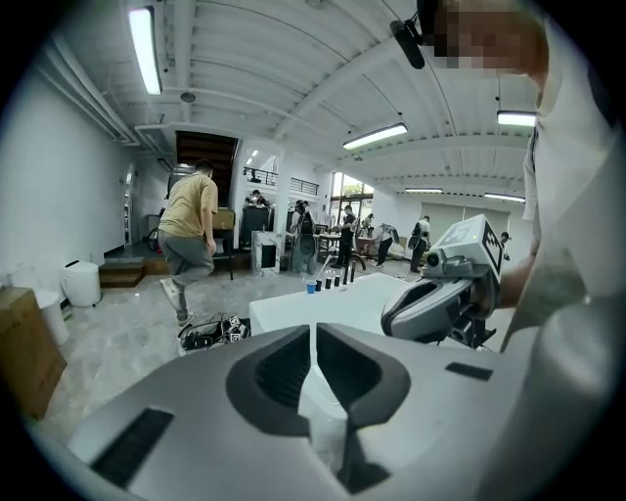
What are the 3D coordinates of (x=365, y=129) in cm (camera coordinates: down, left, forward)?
(-227.6, -98.2, 221.2)

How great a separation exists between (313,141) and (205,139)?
2.36m

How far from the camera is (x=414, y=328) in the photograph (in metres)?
0.12

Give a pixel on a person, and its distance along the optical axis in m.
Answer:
(191, 236), 0.965 m

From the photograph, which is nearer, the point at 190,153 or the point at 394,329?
the point at 394,329

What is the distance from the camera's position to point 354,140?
7.116 feet

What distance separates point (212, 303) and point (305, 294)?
1375 millimetres

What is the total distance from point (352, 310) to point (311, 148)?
365.2 cm

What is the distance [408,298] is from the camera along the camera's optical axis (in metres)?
0.15

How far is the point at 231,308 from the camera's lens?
1.59m

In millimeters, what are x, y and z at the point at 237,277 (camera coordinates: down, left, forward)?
(459, 1350, 2481)

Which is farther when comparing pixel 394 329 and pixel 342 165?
pixel 342 165

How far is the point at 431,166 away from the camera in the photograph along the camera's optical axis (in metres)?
2.86

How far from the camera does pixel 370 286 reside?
4.214ft

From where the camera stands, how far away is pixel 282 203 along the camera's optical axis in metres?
3.13

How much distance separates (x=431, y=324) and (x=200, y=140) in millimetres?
4098

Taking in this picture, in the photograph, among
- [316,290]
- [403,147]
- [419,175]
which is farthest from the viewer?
[419,175]

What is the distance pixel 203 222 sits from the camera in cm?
98.9
